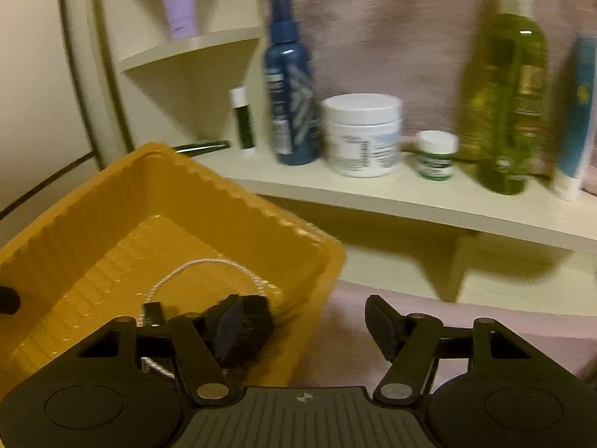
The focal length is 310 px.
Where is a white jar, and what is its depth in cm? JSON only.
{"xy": [361, 124], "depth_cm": 21.9}
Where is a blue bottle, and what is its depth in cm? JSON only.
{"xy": [296, 143], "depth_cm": 26.5}
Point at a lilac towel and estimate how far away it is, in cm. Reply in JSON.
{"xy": [343, 354], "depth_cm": 22.2}
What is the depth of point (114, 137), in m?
0.415
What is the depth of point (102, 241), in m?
0.235
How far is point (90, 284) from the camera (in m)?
0.218
